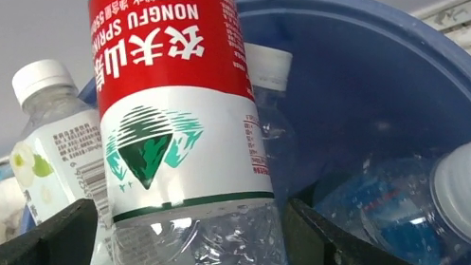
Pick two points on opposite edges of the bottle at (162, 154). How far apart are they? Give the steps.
Real size ≈ 5.6 cm
Opposite edges: (106, 161), (262, 144)
Apparent size = √((262 - 106)² + (161 - 144)²) = 157 px
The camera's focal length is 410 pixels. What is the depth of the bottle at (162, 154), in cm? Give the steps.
Distance = focal length × real size / apparent size = 410 × 5.6 / 157 = 14.6 cm
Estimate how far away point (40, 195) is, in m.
0.185
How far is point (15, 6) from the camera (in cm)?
36.2
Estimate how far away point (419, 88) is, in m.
0.177
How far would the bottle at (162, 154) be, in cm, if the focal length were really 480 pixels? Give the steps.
Distance = focal length × real size / apparent size = 480 × 5.6 / 157 = 17.1 cm
